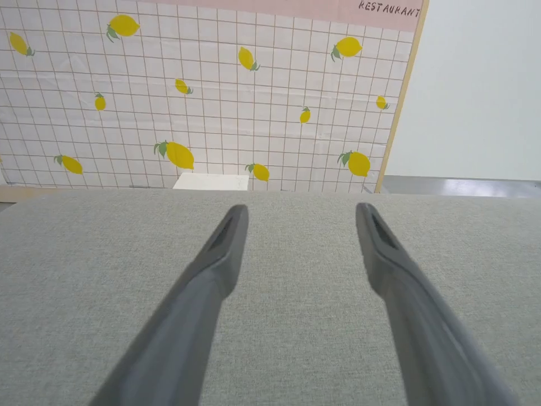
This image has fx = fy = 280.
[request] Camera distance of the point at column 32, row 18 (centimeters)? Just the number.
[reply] 69.1
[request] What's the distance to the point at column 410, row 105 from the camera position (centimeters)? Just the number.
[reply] 97.1
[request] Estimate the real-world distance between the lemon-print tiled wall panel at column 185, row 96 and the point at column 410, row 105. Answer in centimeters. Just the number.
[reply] 78.0
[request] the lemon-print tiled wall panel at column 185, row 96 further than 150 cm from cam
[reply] No
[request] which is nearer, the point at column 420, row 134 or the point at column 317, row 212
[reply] point at column 317, row 212
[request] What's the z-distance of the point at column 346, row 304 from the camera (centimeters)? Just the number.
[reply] 24.5
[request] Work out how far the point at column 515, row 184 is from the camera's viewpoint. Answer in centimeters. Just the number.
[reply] 118.1
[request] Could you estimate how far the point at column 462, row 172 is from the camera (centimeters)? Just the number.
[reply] 113.6
